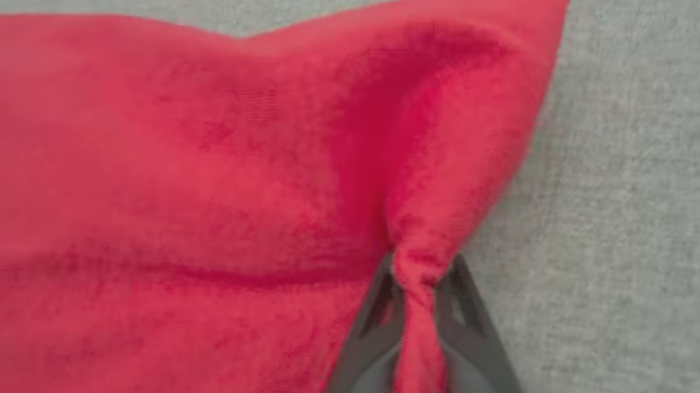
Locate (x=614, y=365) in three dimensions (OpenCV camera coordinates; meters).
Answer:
(0.046, 0.030, 0.081)

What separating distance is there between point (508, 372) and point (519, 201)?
48 mm

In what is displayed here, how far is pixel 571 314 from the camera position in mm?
88

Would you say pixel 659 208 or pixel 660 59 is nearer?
pixel 659 208

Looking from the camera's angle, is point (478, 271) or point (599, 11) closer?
point (478, 271)

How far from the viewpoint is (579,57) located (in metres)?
0.126

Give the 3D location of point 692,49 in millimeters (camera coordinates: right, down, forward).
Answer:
(84, -37, 115)

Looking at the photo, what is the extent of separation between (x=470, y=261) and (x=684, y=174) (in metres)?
0.048

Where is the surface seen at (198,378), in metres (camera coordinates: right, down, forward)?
(-0.027, 0.033, 0.091)

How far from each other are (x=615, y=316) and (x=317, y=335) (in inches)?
2.18

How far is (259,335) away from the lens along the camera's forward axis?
0.095 metres

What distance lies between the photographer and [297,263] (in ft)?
0.326

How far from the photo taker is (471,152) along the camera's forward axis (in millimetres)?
91

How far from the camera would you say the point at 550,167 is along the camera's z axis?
108mm

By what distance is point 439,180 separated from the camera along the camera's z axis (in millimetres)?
91

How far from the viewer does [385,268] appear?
0.296ft

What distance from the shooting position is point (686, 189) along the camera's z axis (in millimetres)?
94

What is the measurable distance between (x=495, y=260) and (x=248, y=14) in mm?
146

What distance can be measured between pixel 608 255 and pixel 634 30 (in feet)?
0.227

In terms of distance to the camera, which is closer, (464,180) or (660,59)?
(464,180)
